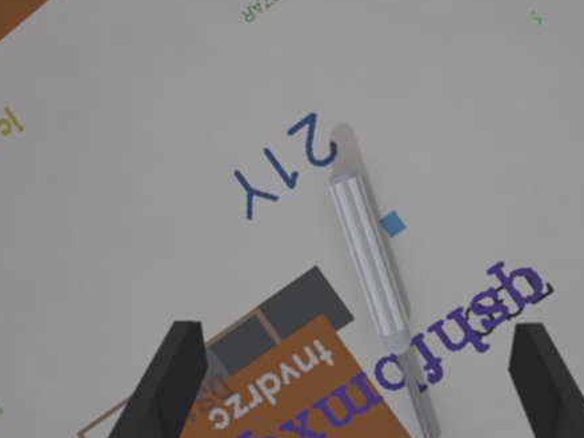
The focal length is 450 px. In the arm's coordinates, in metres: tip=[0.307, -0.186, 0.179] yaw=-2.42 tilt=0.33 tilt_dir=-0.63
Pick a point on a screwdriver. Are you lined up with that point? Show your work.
Screwdriver: pixel (379, 286)
Where the gripper would land: (373, 255)
Error right in the image ≈ 0.001 m
Error up in the image ≈ -0.012 m
Image right, in the arm's axes = (cos(yaw), sin(yaw)) = (cos(-2.42), sin(-2.42)) = (-0.751, -0.661)
Image up, in the arm's axes = (-sin(yaw), cos(yaw)) = (0.661, -0.751)
Move = error right × image right + error up × image up = 0.001 × (-0.751, -0.661) + (-0.012) × (0.661, -0.751) = (-0.009, 0.008) m
New position = tip + move = (0.307, -0.186) + (-0.009, 0.008) = (0.298, -0.178) m
Distance to move = √((-0.009)² + 0.008²) = 0.012 m
Lined up (within 0.02 m)? 0.012 < 0.02, so yes
